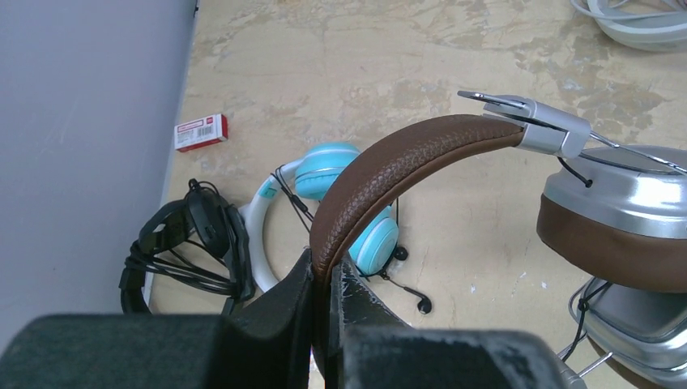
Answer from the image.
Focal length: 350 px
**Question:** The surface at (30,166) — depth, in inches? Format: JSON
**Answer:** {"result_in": 14.5}

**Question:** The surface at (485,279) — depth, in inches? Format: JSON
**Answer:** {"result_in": 14.8}

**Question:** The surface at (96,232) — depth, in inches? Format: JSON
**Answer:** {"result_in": 17.2}

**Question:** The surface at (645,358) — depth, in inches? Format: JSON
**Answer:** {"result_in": 6.5}

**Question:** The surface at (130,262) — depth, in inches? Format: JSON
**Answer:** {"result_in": 16.6}

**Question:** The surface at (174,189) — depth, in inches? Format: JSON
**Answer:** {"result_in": 19.5}

